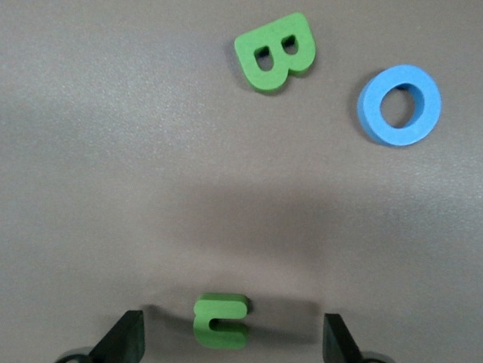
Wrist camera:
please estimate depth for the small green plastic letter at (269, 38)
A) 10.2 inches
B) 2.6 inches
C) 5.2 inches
C
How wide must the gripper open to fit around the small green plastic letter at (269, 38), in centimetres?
2.2 centimetres
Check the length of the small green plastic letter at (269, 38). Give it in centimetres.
3.1 centimetres
